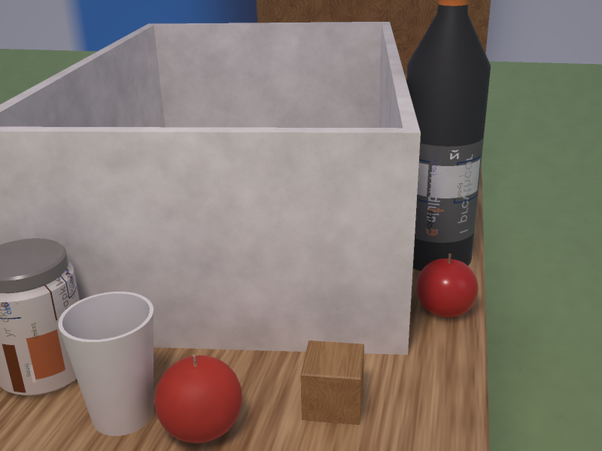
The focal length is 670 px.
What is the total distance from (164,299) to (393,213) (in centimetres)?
23.1

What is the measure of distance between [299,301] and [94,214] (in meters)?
0.202

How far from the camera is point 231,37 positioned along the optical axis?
1106mm

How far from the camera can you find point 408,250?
594 millimetres

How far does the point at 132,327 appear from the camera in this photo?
0.567m

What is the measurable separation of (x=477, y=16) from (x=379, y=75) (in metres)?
0.642

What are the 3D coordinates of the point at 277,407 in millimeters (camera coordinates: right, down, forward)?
(-20, 156, 577)

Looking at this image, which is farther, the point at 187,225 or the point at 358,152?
the point at 187,225

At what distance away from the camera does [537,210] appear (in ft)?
8.191

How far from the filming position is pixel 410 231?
0.586 m

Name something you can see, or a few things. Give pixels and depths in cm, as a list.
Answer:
- cup [113, 361]: 50.9 cm
- block [332, 382]: 53.9 cm
- bottle [448, 133]: 71.0 cm
- jar [34, 316]: 56.0 cm

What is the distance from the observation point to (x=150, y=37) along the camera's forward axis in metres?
1.092

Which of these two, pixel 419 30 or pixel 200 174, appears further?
pixel 419 30

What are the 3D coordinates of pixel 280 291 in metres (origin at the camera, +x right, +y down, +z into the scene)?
(-0.019, 0.061, 0.622)

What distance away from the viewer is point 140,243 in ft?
2.006

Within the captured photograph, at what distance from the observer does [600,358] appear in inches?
65.96

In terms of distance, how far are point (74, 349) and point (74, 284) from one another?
101 mm

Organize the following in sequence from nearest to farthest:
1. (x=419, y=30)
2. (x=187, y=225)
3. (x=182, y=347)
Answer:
(x=187, y=225) → (x=182, y=347) → (x=419, y=30)
